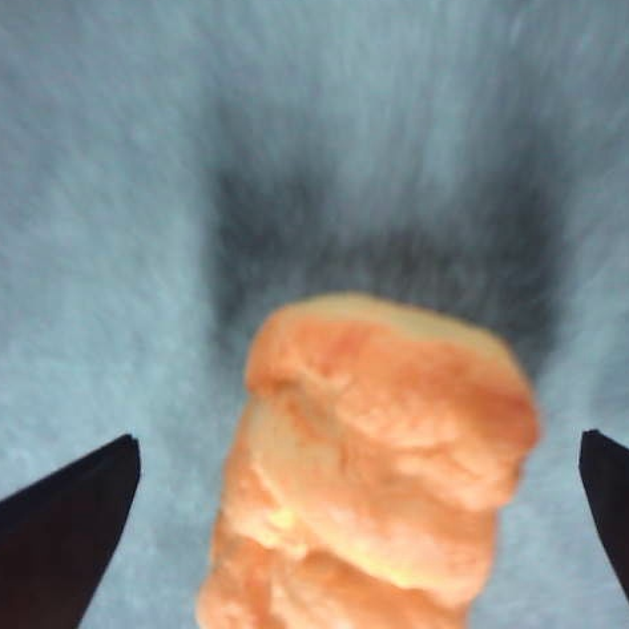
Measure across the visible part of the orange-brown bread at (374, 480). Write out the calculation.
Actual span: about 5.3 cm
Edges: (231, 449), (498, 507)
Span in the image = sqrt((498 - 231)^2 + (507 - 449)^2) = 273 px
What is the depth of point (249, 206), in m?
0.140
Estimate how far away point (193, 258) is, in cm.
14.5
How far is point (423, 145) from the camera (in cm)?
13.1
